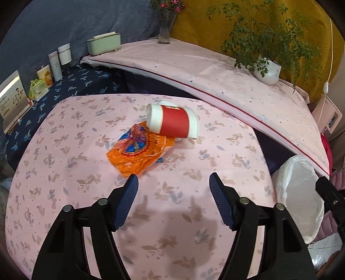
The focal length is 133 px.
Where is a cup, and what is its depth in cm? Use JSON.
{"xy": [173, 122], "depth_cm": 21.6}
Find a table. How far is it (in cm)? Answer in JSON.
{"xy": [65, 194], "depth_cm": 16.8}
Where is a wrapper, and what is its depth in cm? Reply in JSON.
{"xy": [138, 151], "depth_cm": 22.7}
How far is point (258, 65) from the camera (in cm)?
47.7
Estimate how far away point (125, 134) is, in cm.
24.6
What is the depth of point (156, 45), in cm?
72.6
